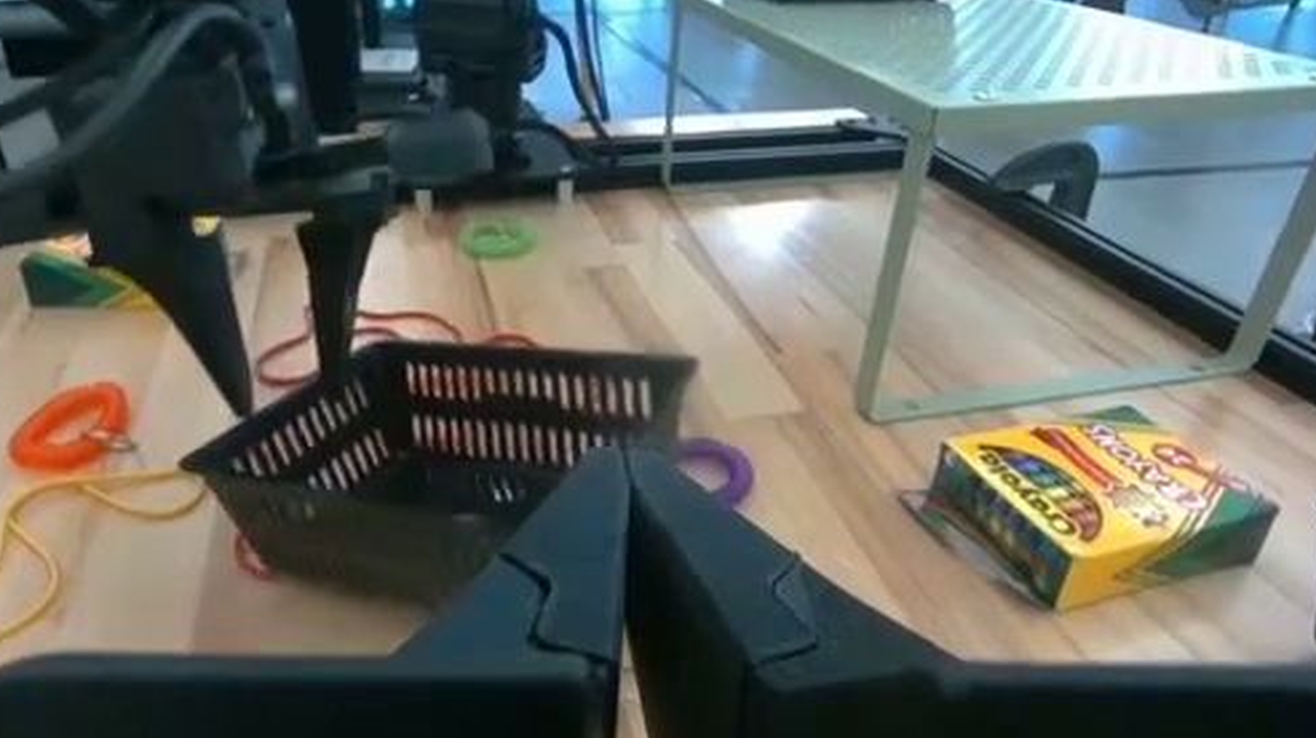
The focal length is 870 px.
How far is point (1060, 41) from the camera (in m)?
0.456
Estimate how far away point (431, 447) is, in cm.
38.5
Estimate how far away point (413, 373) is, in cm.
37.5
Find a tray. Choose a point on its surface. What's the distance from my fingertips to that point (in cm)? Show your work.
Where the fingertips would meet: pixel (635, 484), depth ~ 10.9 cm
Tray: pixel (440, 461), depth ~ 38.3 cm
Ahead = object depth - fingertip depth = 38.3 - 10.9 = 27.4 cm
Right of the fingertips ~ -5.9 cm
Down from the fingertips ~ 3.6 cm
Straight-line distance = sqrt(ahead**2 + right**2 + down**2) = sqrt(27.4**2 + (-5.9)**2 + 3.6**2) = 28.3 cm
